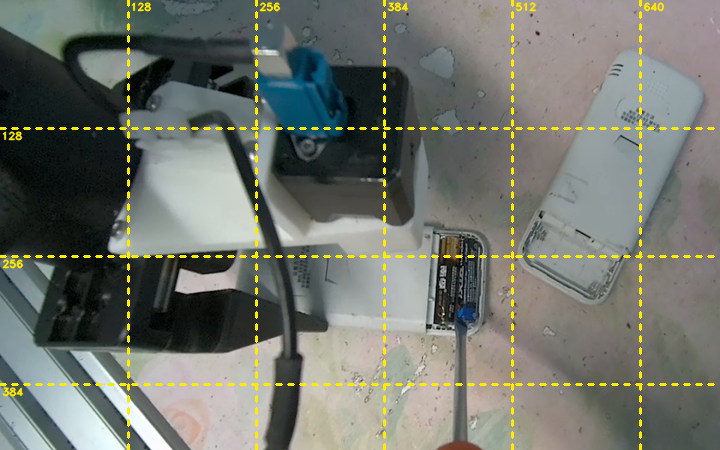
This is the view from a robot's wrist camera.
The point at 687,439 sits 17.8 cm from the camera.
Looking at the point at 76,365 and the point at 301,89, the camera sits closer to the point at 301,89.
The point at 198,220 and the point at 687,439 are 24.7 cm apart.
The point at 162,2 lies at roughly 31.1 cm from the camera.
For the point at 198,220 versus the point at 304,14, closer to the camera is the point at 198,220.
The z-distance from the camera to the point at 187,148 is 12.4 cm.
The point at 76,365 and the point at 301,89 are 25.7 cm apart.
